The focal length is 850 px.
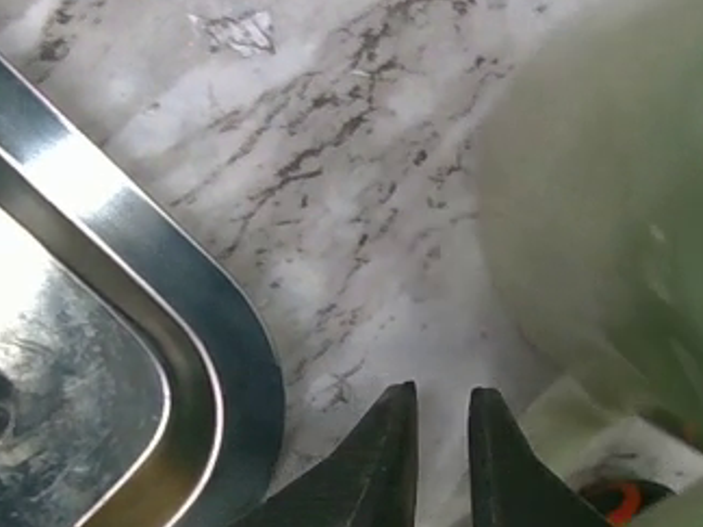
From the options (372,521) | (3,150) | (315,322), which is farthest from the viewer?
(315,322)

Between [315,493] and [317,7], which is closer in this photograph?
[315,493]

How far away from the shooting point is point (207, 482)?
0.521 feet

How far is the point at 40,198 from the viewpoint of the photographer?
150 millimetres

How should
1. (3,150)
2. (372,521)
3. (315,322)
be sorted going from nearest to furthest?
1. (372,521)
2. (3,150)
3. (315,322)

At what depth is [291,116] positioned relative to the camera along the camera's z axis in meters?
0.16

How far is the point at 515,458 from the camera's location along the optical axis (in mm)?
105

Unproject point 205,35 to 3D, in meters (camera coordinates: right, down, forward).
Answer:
(-0.026, -0.041, 0.159)

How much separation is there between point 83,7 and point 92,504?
0.09 metres

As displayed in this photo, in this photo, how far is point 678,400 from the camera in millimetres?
113

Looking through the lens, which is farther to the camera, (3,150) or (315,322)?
(315,322)

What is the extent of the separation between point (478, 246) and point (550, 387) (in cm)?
3.4

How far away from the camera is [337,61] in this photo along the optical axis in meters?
0.16

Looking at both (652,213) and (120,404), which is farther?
(120,404)

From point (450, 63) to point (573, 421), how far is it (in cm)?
7.6

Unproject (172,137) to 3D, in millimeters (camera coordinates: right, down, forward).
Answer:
(-32, -22, 160)

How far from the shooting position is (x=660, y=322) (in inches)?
4.27

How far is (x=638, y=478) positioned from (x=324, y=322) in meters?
0.08

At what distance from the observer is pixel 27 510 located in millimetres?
164

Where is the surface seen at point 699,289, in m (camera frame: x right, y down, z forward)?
(0.042, 0.003, 0.097)

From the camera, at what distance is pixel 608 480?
0.18 m

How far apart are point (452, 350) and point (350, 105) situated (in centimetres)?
5.2

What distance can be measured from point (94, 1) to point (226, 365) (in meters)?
0.07
